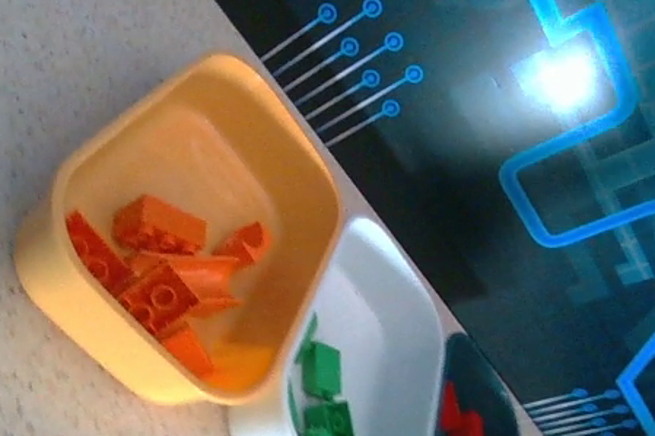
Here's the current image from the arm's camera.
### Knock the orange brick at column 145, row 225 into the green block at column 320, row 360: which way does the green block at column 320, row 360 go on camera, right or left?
Right

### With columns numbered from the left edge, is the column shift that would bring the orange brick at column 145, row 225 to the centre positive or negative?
Positive

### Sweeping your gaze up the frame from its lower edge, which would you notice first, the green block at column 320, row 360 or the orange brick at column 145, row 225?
The green block

